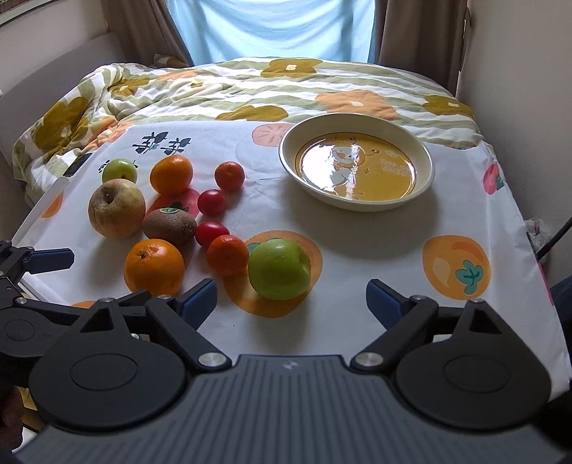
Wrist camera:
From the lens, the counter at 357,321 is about 8 inches away.
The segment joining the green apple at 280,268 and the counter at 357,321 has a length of 3 inches.
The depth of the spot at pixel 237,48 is 56 inches.
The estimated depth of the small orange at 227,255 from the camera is 9 inches.
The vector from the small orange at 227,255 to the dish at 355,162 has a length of 8 inches.
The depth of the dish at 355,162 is 14 inches.
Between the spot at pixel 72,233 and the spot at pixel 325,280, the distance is 14 inches.
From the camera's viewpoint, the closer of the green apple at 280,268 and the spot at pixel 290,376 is the spot at pixel 290,376.
